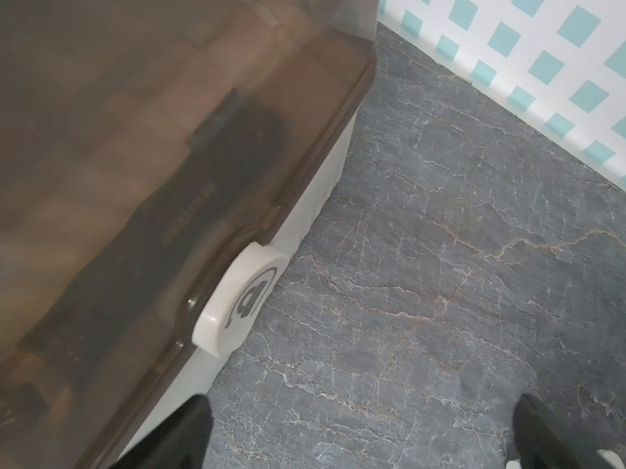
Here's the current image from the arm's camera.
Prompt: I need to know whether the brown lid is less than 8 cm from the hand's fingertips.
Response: no

